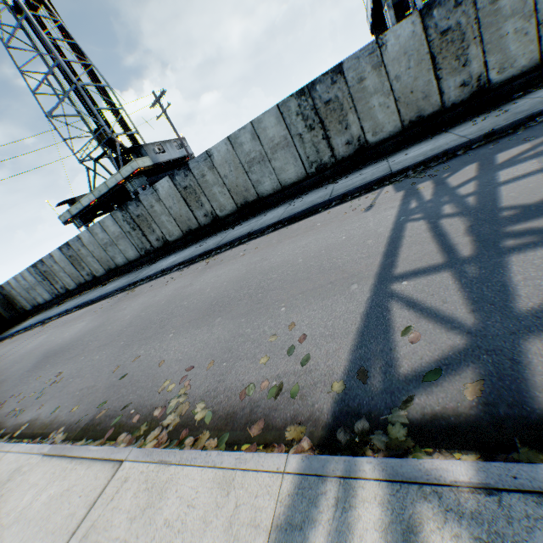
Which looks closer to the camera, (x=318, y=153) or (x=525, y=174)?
(x=525, y=174)

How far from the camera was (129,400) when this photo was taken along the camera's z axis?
4.13 metres

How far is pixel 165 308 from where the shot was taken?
737 centimetres

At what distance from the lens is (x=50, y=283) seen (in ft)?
67.3

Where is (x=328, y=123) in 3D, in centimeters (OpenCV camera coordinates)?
(212, -548, 1005)

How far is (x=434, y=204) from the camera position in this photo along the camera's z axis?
16.1 feet

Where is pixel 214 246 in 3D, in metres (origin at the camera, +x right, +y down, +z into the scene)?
(-2.28, -1.00, 10.80)

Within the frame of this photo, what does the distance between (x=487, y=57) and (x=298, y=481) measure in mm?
11711

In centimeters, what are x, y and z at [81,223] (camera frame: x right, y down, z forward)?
(-1999, -505, 2862)

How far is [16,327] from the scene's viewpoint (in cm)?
2217

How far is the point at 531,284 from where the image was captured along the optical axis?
249 cm

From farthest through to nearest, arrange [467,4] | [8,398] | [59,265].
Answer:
[59,265]
[467,4]
[8,398]

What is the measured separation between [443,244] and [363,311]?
1557 mm

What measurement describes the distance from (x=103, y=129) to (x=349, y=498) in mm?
33260

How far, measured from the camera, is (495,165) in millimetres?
5172

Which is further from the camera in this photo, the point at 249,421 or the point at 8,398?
the point at 8,398

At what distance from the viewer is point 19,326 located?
70.1 ft

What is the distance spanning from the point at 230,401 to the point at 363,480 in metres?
1.76

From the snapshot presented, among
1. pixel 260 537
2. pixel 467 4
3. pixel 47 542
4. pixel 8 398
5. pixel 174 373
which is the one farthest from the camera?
pixel 467 4

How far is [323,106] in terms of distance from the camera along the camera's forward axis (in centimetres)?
983

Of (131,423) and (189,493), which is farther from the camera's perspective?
(131,423)

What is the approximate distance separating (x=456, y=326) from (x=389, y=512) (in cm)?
168

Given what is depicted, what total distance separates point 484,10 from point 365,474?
38.4ft
